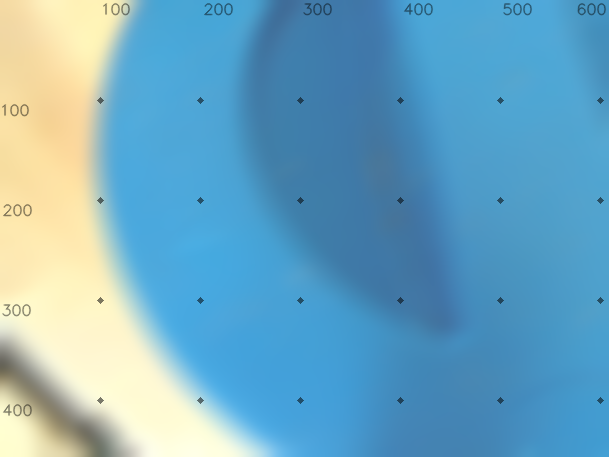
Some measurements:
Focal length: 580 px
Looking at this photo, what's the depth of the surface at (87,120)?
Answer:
13.9 inches
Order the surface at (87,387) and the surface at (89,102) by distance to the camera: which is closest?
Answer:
The surface at (89,102)
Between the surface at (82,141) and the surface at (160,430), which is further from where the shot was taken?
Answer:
The surface at (160,430)
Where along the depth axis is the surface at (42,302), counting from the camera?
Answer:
15.9 inches
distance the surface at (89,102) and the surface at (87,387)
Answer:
8.8 inches
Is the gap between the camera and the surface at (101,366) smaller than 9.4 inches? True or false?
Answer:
False
